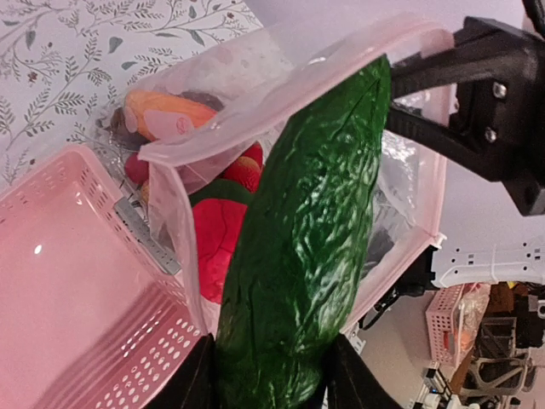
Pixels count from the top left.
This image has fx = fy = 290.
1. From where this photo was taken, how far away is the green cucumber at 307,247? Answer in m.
About 0.074 meters.
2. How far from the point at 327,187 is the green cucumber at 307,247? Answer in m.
About 0.017 meters.
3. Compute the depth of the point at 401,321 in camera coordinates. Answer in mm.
About 587 millimeters.
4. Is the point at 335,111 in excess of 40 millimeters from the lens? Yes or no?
Yes.
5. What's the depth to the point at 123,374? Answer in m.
About 0.245 meters.
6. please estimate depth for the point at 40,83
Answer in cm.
About 24.6 centimeters.
